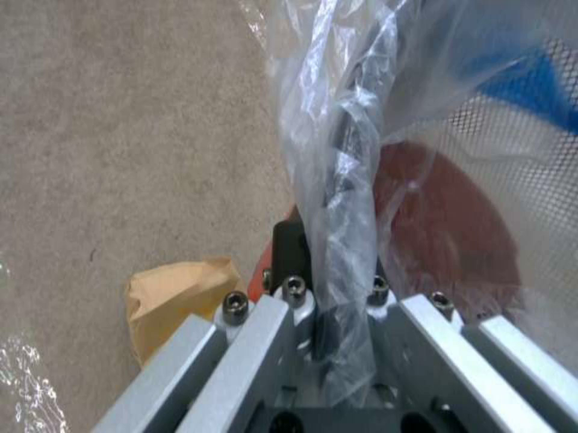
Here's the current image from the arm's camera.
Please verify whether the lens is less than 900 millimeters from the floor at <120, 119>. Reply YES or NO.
YES
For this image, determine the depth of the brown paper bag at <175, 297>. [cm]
36.5 centimeters
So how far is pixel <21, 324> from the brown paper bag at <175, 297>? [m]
0.200 meters
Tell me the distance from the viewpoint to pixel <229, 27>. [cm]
63.5 centimeters
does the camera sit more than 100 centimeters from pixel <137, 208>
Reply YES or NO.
NO
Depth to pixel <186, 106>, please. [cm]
54.3 centimeters
